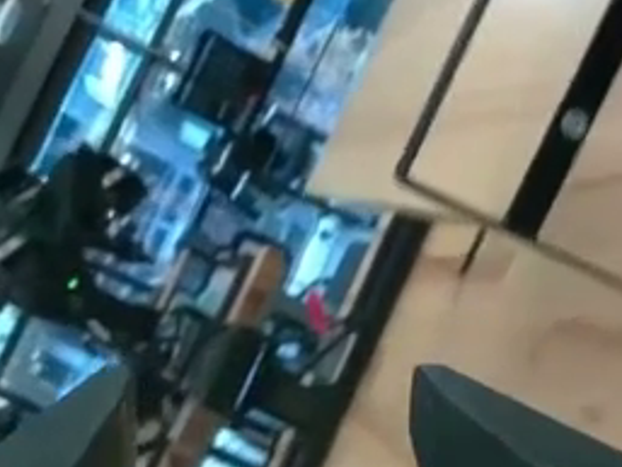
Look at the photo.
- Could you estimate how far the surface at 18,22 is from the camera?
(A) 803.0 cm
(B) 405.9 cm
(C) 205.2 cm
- (B) 405.9 cm
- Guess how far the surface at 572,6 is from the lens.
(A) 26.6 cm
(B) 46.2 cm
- (A) 26.6 cm
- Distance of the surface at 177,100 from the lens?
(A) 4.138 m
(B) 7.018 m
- (A) 4.138 m
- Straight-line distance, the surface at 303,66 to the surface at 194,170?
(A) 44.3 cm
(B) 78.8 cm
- (B) 78.8 cm
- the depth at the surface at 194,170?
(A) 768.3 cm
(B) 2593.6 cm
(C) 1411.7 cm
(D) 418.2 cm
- (D) 418.2 cm
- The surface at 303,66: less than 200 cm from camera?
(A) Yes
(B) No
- (B) No
